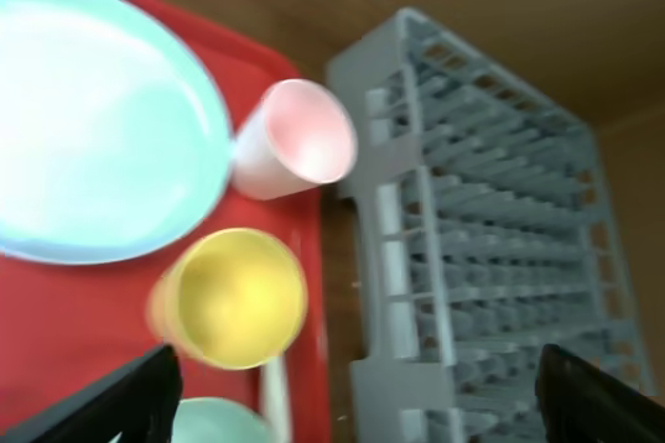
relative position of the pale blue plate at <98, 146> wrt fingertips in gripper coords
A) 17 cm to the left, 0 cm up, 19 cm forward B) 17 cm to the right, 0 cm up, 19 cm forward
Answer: A
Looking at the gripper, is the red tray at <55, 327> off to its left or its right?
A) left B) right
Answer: A
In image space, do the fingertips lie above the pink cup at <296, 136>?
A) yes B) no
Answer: B
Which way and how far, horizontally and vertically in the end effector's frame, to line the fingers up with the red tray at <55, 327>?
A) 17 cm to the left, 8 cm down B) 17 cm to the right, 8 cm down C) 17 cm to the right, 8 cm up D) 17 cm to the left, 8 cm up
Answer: A
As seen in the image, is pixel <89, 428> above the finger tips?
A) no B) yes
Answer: A
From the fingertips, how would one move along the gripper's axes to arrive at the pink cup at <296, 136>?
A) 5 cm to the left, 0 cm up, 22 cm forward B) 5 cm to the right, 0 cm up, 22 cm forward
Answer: A
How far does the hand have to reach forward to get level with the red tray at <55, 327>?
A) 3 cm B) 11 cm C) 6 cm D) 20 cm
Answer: B
